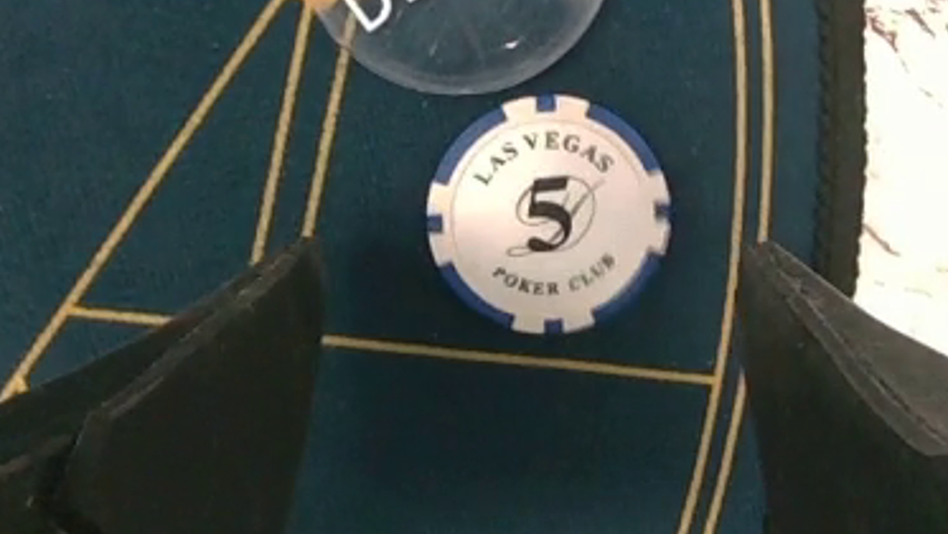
To fit around the chip at pixel column 550, row 204, the fingers should spread 40 mm.
The range from the camera to the chip at pixel column 550, row 204 is 167 mm.
